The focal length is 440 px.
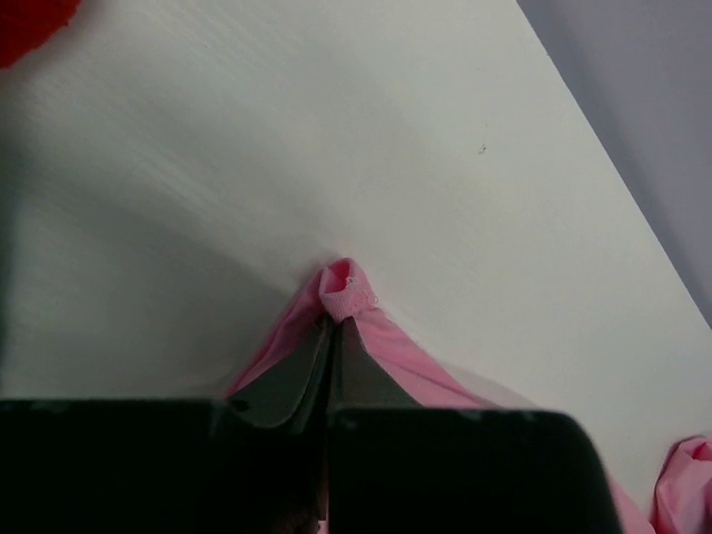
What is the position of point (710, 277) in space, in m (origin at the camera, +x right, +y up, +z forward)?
(0.240, -0.004, 0.291)

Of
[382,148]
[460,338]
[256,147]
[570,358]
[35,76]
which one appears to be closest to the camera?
[35,76]

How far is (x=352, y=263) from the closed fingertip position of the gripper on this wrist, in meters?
0.02

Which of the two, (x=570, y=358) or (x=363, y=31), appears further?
(x=570, y=358)

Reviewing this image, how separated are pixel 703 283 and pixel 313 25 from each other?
0.32 metres

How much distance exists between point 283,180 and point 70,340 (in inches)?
2.91

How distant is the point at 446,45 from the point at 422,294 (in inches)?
3.68

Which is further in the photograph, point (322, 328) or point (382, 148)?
point (382, 148)

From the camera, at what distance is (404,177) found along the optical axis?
160 millimetres

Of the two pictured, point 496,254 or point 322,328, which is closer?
point 322,328

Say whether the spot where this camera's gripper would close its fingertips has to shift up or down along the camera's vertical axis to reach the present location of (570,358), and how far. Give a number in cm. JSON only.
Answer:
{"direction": "down", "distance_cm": 3.2}

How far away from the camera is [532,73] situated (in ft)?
0.60

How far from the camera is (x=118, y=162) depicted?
0.369 feet

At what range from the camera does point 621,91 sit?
194 millimetres

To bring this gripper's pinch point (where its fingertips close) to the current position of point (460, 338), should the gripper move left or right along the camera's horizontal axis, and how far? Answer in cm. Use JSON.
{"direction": "right", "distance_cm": 5.2}

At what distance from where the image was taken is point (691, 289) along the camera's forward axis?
309mm

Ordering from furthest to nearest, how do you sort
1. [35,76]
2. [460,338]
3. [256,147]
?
[460,338], [256,147], [35,76]

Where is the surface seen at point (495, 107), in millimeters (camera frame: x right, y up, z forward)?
(58, 67, 177)

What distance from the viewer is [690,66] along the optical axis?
0.17 m

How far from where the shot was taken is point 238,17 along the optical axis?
0.395ft

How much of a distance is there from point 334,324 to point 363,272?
32mm

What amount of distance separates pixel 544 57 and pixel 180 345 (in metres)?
0.18

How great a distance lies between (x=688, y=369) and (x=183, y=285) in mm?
382

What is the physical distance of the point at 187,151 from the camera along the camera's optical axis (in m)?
0.12

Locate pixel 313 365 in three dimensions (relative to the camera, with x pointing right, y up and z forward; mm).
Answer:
(-9, -21, 96)

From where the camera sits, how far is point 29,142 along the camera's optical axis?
0.335ft

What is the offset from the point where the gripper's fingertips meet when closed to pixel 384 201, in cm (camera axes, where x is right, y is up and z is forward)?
(1.6, 4.2, 0.8)
